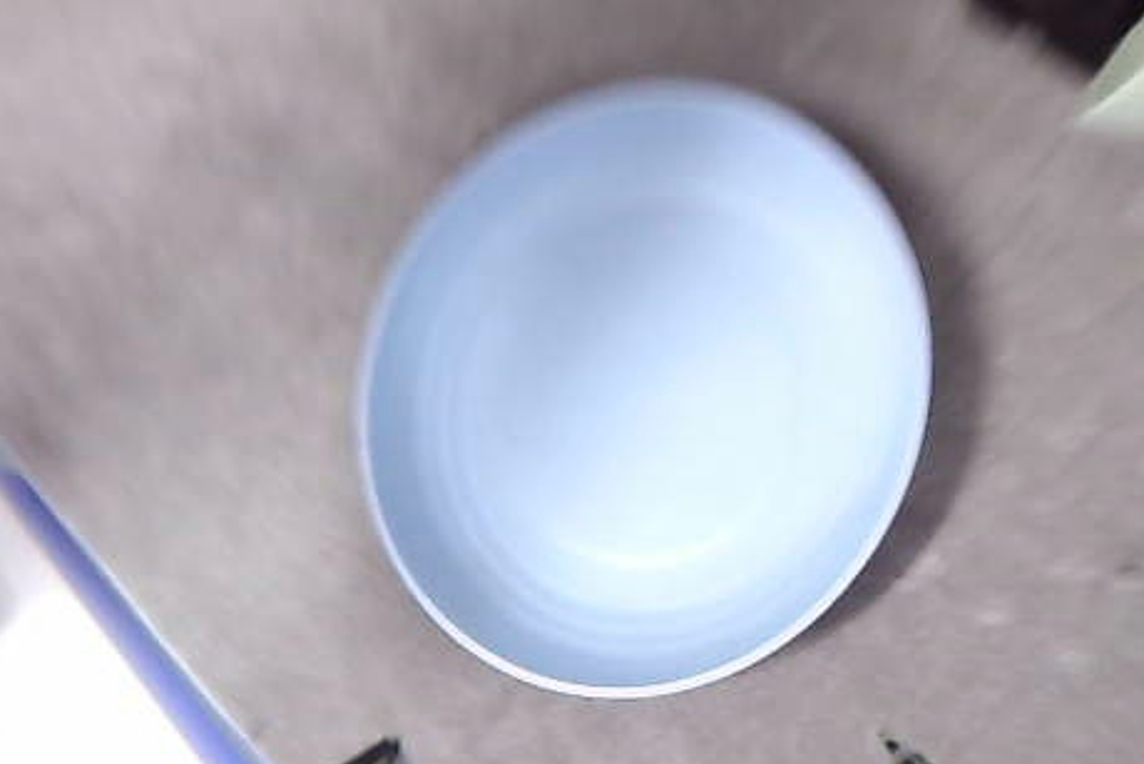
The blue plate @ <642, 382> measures 19.8 centimetres across.
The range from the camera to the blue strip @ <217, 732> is 43.9 centimetres.
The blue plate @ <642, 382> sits 38.3 centimetres from the camera.
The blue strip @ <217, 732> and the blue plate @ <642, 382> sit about 21.8 centimetres from each other.
